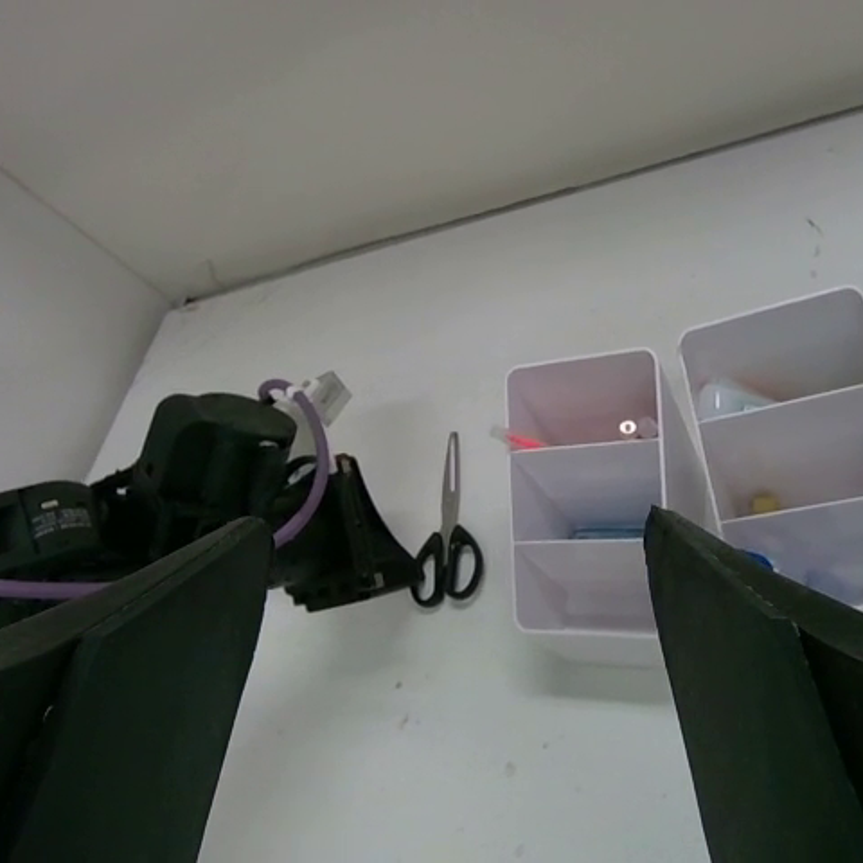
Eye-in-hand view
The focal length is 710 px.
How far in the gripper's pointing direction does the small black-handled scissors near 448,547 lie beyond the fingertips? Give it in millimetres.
It's 209 millimetres.

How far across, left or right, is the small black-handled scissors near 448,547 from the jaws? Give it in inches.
Best guess: 0.8 inches to the left.

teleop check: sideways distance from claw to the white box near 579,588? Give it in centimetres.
Around 6.9 centimetres to the right.

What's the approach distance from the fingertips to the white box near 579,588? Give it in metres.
About 0.137 metres.

